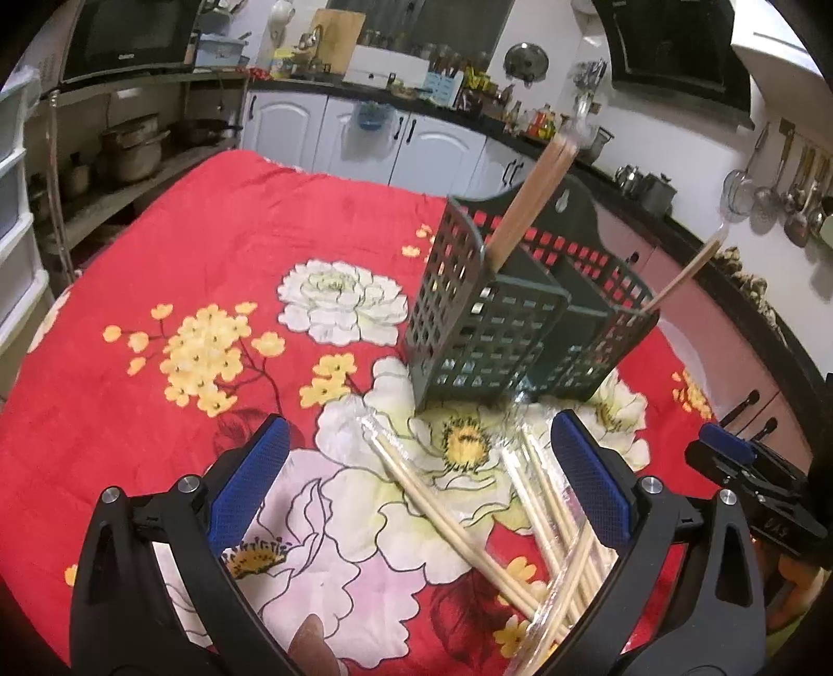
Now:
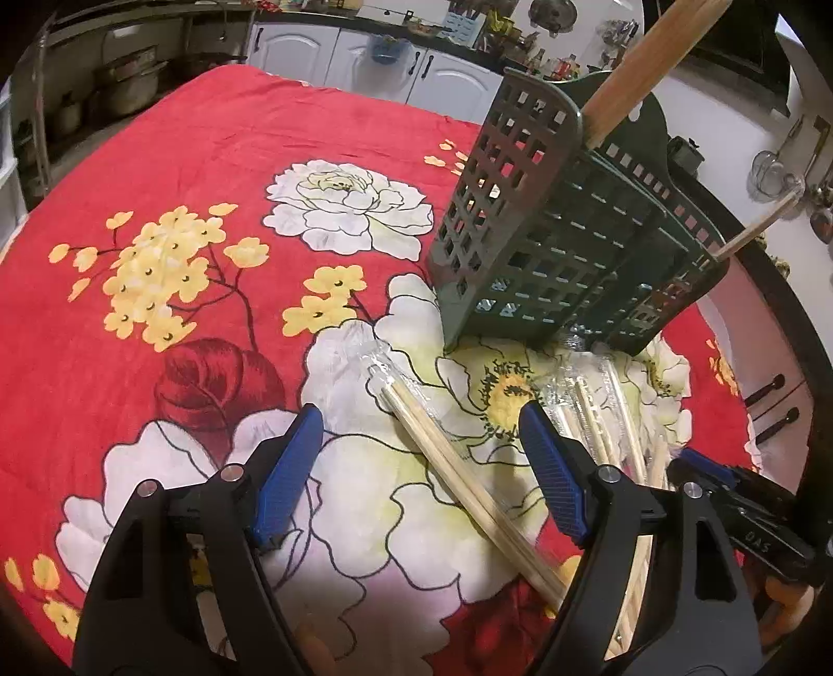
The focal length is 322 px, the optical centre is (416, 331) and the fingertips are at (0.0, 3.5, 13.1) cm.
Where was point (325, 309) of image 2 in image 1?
[329, 388]
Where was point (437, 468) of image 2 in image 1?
[409, 491]
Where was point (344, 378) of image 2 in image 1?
[344, 433]
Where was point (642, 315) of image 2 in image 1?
[581, 369]
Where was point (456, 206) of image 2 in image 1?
[419, 305]
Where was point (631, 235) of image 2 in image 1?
[546, 318]
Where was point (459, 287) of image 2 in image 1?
[422, 366]
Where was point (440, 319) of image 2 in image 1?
[412, 389]
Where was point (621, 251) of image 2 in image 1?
[540, 329]
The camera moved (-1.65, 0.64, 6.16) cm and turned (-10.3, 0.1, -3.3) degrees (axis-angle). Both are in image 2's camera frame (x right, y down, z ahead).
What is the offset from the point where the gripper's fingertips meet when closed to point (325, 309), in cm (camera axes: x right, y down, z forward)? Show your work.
Same point in image 1: (329, 388)
Lens distortion: too large to triangulate
Estimated depth ~ 13.8 cm
Right of the camera = (x - centre x) * depth / focal length = (325 - 416) * 13.8 / 322 = -3.9 cm
Down from the camera = (y - centre y) * depth / focal length = (309 - 331) * 13.8 / 322 = -0.9 cm
From the fingertips = (right, down, depth) - fingertips = (-3.9, -0.9, 13.8) - (0.0, 3.5, 13.1) = (-3.9, -4.4, 0.7) cm
Would the fingertips close on that exact spot? no
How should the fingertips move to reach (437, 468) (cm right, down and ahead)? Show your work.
Same point in image 1: (409, 491)
Lens distortion: too large to triangulate
Estimated depth ~ 11.2 cm
Right of the camera ~ 0.8 cm
Down from the camera ~ 5.1 cm
From the fingertips = (right, down, depth) - fingertips = (0.8, 5.1, 11.2) - (0.0, 3.5, 13.1) = (0.8, 1.6, -1.9) cm
Would the fingertips close on that exact spot? maybe
